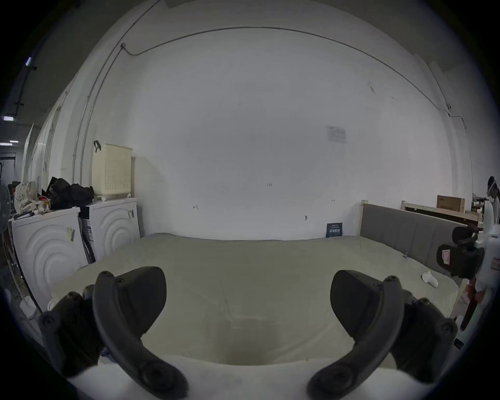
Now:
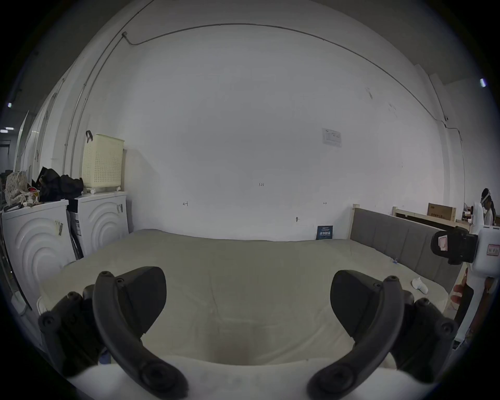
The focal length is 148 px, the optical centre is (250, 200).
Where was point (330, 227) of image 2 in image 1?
[340, 224]
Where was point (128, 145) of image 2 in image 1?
[136, 153]
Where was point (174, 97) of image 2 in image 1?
[179, 104]
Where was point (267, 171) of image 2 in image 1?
[274, 171]
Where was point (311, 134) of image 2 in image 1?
[315, 132]
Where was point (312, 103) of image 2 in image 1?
[314, 101]
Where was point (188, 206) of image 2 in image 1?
[198, 210]
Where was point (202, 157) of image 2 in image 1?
[210, 161]
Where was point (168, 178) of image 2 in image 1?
[177, 183]
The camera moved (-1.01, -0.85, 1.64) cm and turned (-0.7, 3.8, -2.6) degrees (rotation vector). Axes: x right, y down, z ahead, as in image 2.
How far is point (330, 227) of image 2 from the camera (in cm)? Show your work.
In image 1: (340, 224)
Lens distortion: too large to triangulate
Depth by eye ≈ 130.0 cm
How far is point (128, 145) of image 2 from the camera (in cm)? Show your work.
In image 1: (136, 153)
Lens distortion: too large to triangulate
Depth by eye ≈ 111.7 cm
